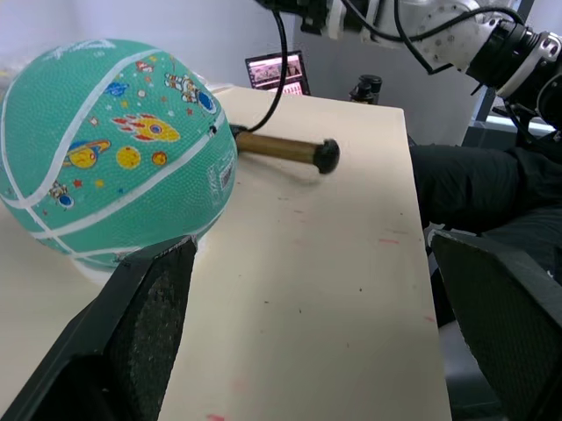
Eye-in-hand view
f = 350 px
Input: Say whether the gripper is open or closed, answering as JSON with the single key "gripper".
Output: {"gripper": "open"}
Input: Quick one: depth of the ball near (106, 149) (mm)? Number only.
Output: 185
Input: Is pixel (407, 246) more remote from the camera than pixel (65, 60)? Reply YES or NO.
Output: YES
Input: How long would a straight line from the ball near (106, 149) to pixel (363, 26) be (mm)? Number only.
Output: 276
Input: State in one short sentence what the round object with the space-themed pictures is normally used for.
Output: It is normally used for playing games, such as bouncing, throwing and catching.
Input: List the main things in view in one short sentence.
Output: In view are a green ball with space pictures, a pale tabletop, a brown rod with a black end, a screen, part of a robot arm, black cables, a person's dark-clothed legs and black gripper fingers.
